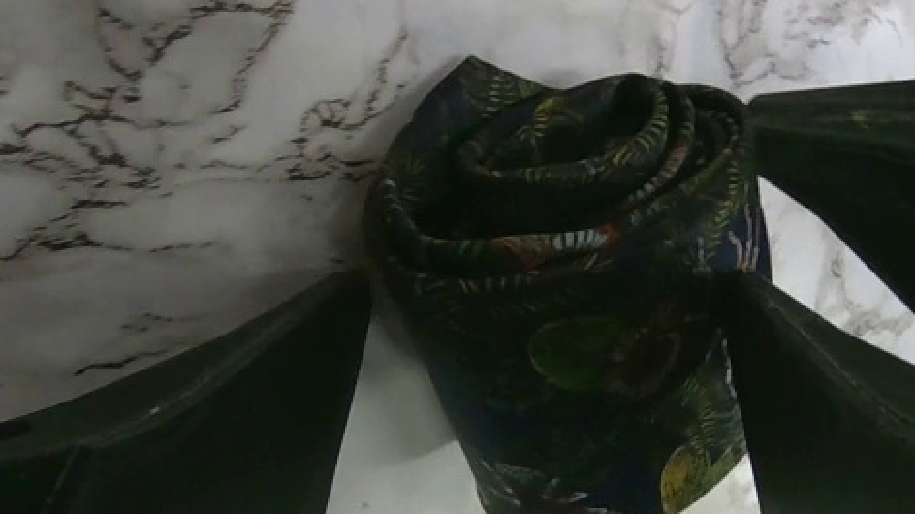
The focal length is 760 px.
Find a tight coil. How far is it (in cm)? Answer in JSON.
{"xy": [568, 243], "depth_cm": 12.5}
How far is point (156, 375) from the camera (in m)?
0.093
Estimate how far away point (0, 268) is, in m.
0.111
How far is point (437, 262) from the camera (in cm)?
12.7
